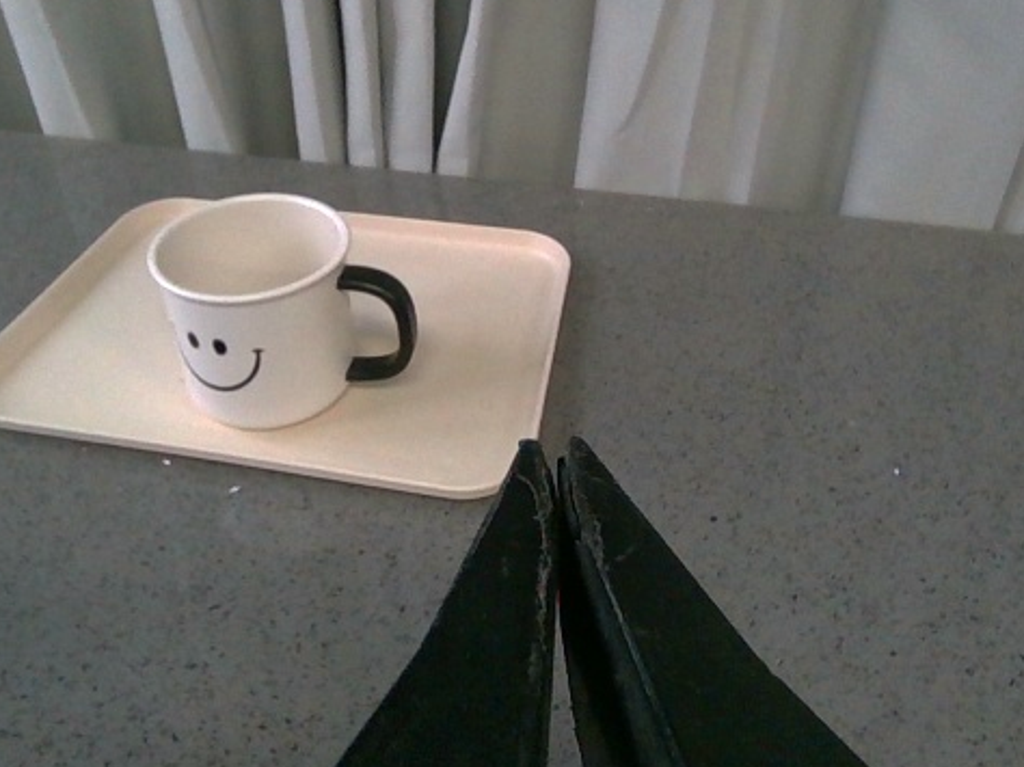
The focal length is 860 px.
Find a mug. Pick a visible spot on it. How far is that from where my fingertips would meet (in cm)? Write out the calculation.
Where the fingertips would meet: pixel (552, 465), depth ≈ 10.0 cm
Mug: pixel (251, 271), depth ≈ 44.2 cm
Forward = object depth - fingertip depth = 44.2 - 10.0 = 34.2 cm
Right of the fingertips ≈ -12.7 cm
Down from the fingertips ≈ -2.3 cm
Total distance = √(forward² + right² + down²) = √(34.2² + (-12.7)² + (-2.3)²) = 36.6 cm
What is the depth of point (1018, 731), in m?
0.301
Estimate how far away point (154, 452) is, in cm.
41.4
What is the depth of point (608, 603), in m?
0.073
